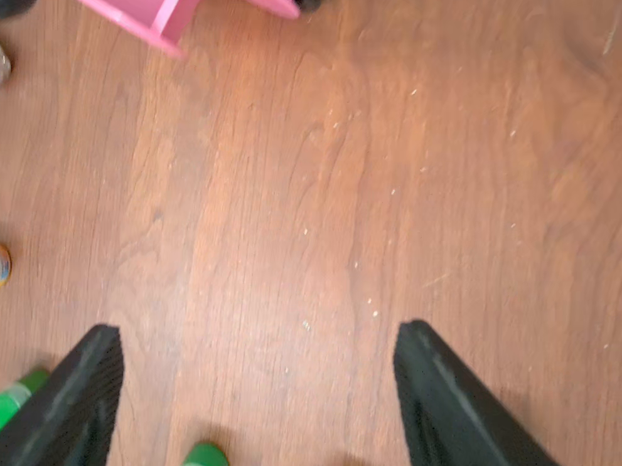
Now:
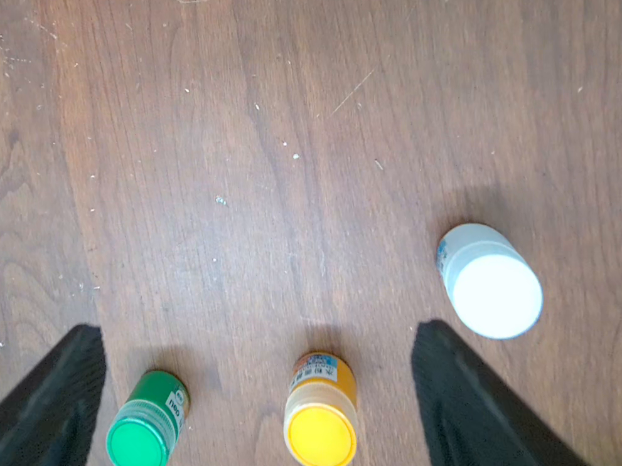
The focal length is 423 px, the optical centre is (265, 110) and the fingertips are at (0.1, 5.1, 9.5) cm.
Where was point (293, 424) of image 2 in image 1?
out of view
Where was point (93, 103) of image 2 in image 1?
[229, 213]
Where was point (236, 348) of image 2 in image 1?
[282, 450]
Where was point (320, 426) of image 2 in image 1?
out of view
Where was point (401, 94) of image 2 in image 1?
[469, 297]
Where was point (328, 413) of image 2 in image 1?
out of view
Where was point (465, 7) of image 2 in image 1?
[532, 253]
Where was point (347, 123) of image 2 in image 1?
[422, 303]
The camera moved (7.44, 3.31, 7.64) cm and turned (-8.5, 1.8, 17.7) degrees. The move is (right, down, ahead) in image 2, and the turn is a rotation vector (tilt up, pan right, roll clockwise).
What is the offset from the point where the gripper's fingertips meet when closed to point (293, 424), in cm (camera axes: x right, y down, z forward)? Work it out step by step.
Match in image 1: out of view, so can't triangulate
Depth ≈ 19.2 cm
Right of the camera ≈ 1.3 cm
Down from the camera ≈ 13.3 cm
Offset = (right, down, depth) − fingertips = (1.3, 13.3, 19.2) − (0.1, 5.1, 9.5) = (1.2, 8.2, 9.7) cm
Between the fingers? no
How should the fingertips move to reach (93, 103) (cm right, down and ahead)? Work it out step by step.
Match in image 1: (229, 213)
Lens distortion: small
With the camera's turn undone = (229, 213) rotated by (8.5, -1.8, -17.7) degrees = (240, 157)
Parallax in x = 240 − 93 = 147 px
Pixels from centre = 240 − 265 = -25 px
Depth = (focal length × move right − pixels from centre × move ahead) / parallax = (423 × 7.44 − (-25) × 7.64) / 147 = (3147.12 − (-191)) / 147 = 3338.12 / 147 = 22.7 cm
Right of the camera = (x − centre x) × depth / focal length = (93 − 265) × 22.7 / 423 = -9.2 cm
Down from the camera = (y − centre y) × depth / focal length = (103 − 110) × 22.7 / 423 = -0.4 cm
Offset = (right, down, depth) − fingertips = (-9.2, -0.4, 22.7) − (0.1, 5.1, 9.5) = (-9.3, -5.5, 13.2) cm
Between the fingers? no
